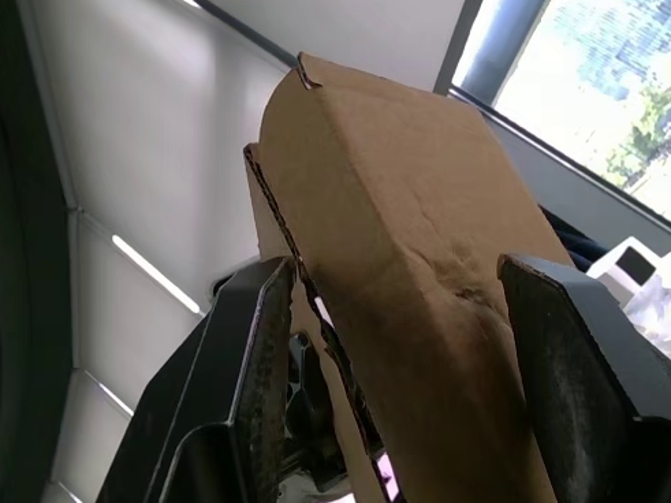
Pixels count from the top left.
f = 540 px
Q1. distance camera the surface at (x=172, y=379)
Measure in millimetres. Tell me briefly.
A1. Along the camera's viewing axis, the surface at (x=172, y=379) is 69 millimetres out.

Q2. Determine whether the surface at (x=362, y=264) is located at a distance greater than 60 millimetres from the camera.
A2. Yes.

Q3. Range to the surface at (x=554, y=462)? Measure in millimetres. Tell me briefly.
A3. From where the picture was taken, the surface at (x=554, y=462) is about 76 millimetres away.

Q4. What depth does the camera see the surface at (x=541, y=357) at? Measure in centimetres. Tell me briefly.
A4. The distance from the camera to the surface at (x=541, y=357) is 7.8 centimetres.

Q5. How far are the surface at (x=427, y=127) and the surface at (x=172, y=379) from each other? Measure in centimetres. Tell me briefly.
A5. The surface at (x=172, y=379) lies at a distance from the surface at (x=427, y=127) of about 8.7 centimetres.

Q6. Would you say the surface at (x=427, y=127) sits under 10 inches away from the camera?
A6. Yes.

